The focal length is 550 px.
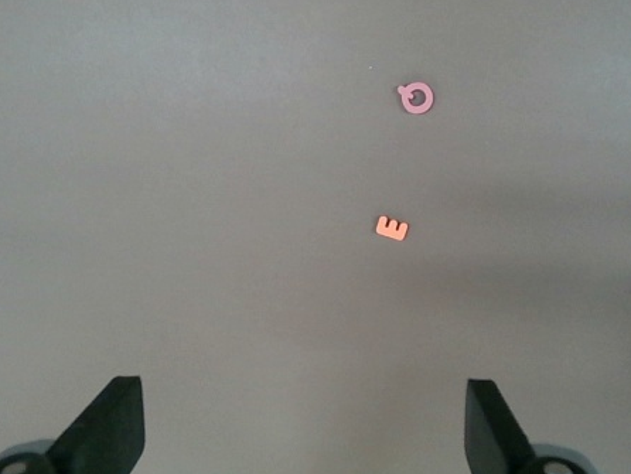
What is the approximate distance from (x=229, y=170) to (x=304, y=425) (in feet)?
1.04

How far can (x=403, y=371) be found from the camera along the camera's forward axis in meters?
0.64

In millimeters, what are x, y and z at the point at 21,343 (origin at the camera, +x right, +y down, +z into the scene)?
(-354, 127, 683)

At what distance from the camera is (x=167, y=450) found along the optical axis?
0.70 metres

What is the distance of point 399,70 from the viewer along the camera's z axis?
22.39 inches

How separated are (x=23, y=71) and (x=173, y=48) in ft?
0.57

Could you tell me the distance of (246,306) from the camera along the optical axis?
645 mm

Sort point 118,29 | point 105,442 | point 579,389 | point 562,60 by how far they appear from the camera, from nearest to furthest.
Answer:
point 105,442 → point 562,60 → point 118,29 → point 579,389

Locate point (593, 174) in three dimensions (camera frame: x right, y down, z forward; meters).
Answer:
(0.299, -0.067, 0.573)

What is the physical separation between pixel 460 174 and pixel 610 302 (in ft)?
0.73

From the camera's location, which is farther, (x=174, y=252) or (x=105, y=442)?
(x=174, y=252)

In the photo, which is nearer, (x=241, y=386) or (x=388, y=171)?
(x=388, y=171)

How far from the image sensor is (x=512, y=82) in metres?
0.56

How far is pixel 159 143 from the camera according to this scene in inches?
24.09

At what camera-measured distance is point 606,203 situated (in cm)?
57.8

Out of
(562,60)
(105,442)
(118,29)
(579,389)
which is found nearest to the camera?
(105,442)

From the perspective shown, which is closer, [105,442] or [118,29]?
[105,442]

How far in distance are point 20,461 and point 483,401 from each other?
0.10 m

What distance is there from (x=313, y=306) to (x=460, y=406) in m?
0.21

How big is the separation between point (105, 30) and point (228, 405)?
1.482 feet

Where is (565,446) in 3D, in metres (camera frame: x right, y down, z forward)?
(0.294, 0.246, 0.646)

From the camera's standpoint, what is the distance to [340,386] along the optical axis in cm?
65.6

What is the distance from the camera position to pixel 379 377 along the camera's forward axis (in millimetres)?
648
